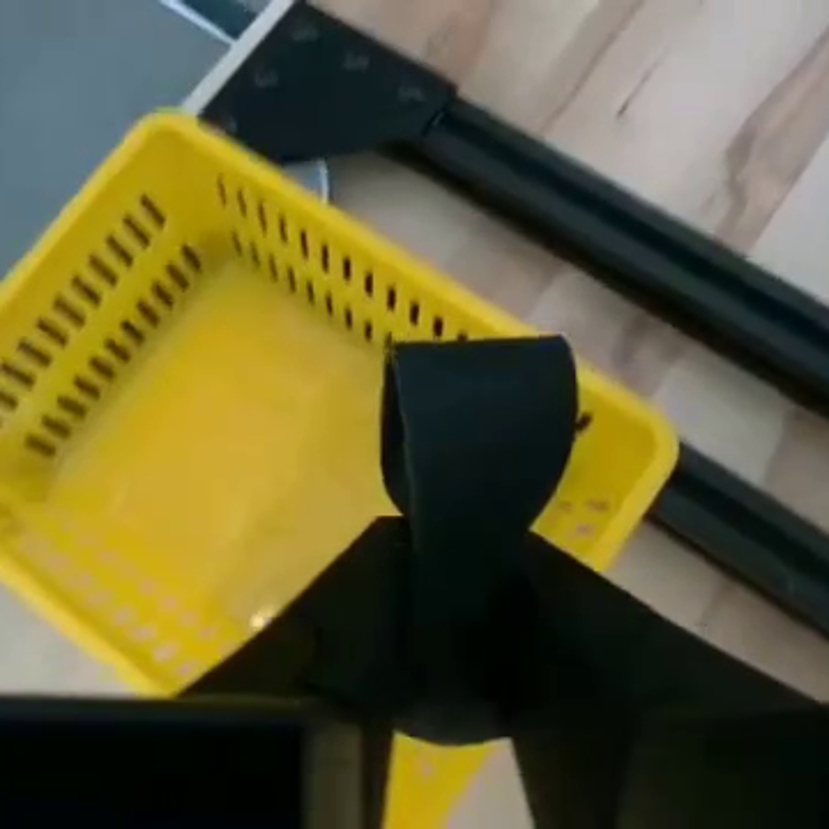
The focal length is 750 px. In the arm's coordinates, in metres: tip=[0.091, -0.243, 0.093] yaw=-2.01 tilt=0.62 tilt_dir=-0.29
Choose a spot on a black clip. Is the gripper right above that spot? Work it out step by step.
Black clip: at (475, 440)
Going straight down, the gripper lands at: (445, 544)
Error right in the image ≈ 0.004 m
Error up in the image ≈ 0.008 m
Image right, in the arm's axes = (cos(yaw), sin(yaw)) = (cos(-2.01), sin(-2.01)) = (-0.425, -0.905)
Image up, in the arm's axes = (-sin(yaw), cos(yaw)) = (0.905, -0.425)
Move = error right × image right + error up × image up = 0.004 × (-0.425, -0.905) + 0.008 × (0.905, -0.425) = (0.006, -0.007) m
New position = tip + move = (0.091, -0.243) + (0.006, -0.007) = (0.097, -0.250) m
Distance to move = √(0.006² + (-0.007)²) = 0.009 m
Lined up (within 0.02 m)? 0.009 < 0.02, so yes
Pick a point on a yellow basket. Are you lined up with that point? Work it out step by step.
Yellow basket: at (215, 440)
Going straight down, the gripper lands at: (445, 544)
Error right in the image ≈ -0.069 m
Error up in the image ≈ 0.041 m
Image right, in the arm's axes = (cos(yaw), sin(yaw)) = (cos(-2.01), sin(-2.01)) = (-0.425, -0.905)
Image up, in the arm's axes = (-sin(yaw), cos(yaw)) = (0.905, -0.425)
Move = error right × image right + error up × image up = -0.069 × (-0.425, -0.905) + 0.041 × (0.905, -0.425) = (0.066, 0.045) m
New position = tip + move = (0.091, -0.243) + (0.066, 0.045) = (0.157, -0.198) m
Distance to move = √(0.066² + 0.045²) = 0.080 m
Lined up (within 0.02 m)? 0.080 ≥ 0.02, so no
